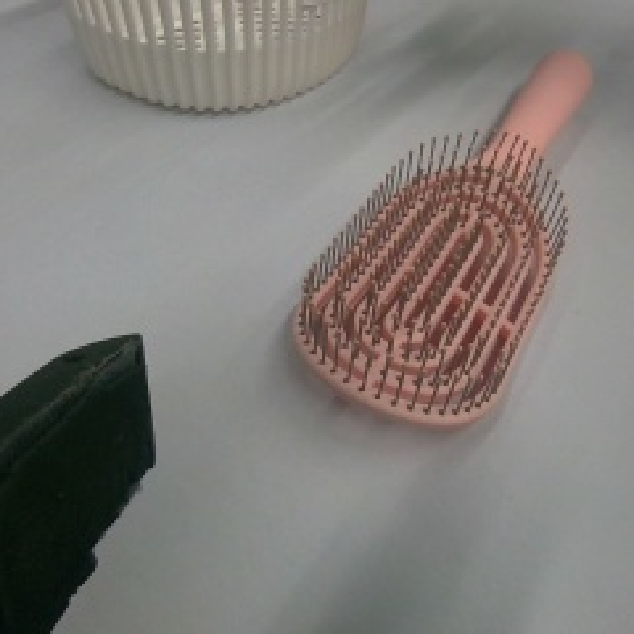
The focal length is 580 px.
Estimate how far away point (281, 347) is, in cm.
19.2
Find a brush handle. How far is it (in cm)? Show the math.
Position in the image: (553, 93)
Endpoints: (523, 86), (569, 117)
Apparent span = √((569 - 523)² + (117 - 86)²) = 55 px
Actual span ≈ 2.6 cm
Distance = focal length · actual span / apparent span = 580 · 2.6 / 55 = 27.4 cm
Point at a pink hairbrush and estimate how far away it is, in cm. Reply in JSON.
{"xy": [423, 283], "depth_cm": 19.7}
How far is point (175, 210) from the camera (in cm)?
22.4
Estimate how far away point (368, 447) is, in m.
0.173
